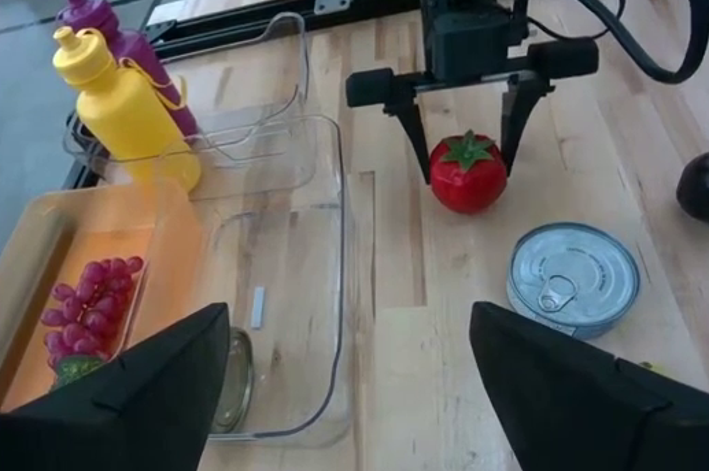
Q1. Mirror this picture across its horizontal midline: is the tomato at pixel (468,169) now right or left of centre?
Options: right | left
A1. right

Q2. Suppose two copies of the tomato at pixel (468,169) slid sideways at the same speed in opposite directions. Which way, left or right, is the one that exits the photo last going?
Options: right | left
A2. left

